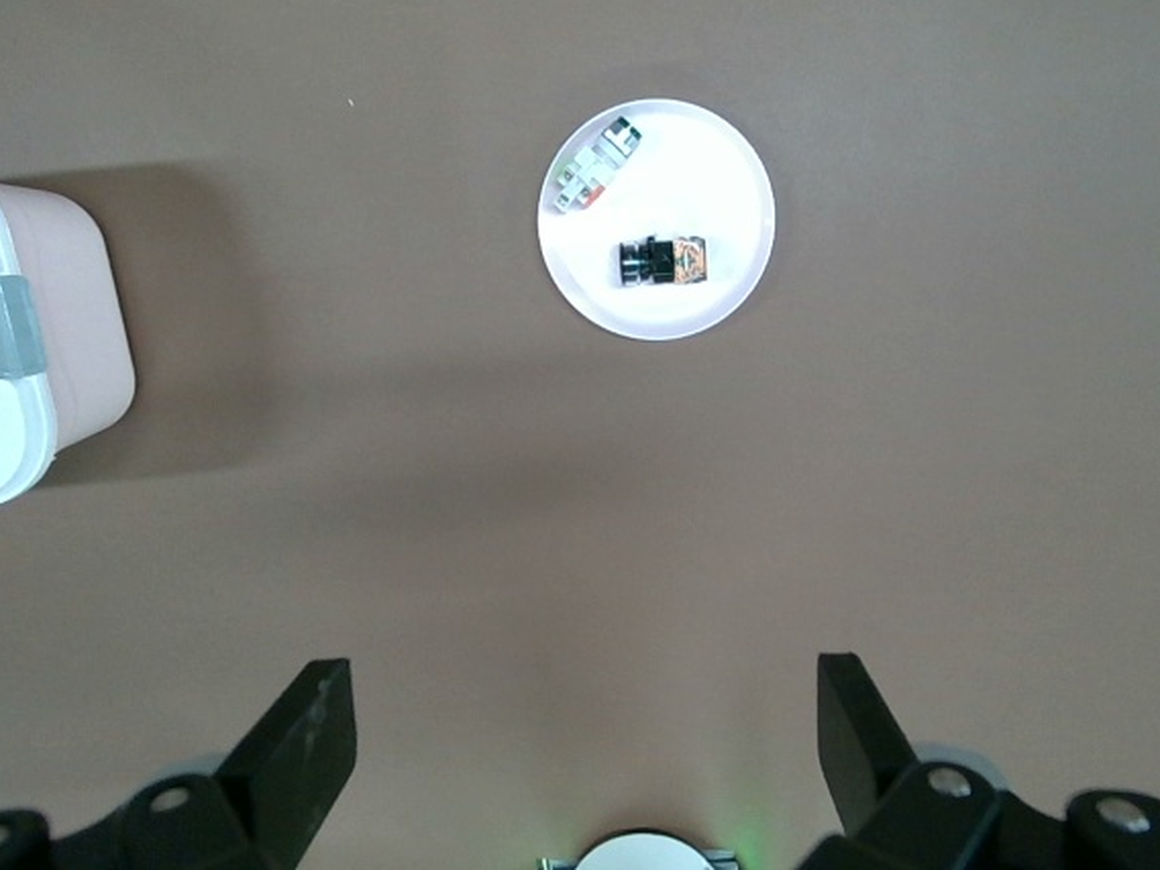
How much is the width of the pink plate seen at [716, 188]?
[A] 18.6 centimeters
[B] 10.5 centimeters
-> A
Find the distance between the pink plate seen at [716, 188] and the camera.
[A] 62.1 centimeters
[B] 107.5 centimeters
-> A
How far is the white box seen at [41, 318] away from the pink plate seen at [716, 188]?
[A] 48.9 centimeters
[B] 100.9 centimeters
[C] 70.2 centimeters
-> A
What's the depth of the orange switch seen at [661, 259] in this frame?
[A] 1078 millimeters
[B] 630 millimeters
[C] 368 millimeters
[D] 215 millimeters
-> B
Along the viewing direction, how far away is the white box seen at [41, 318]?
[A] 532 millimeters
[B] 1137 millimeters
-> A
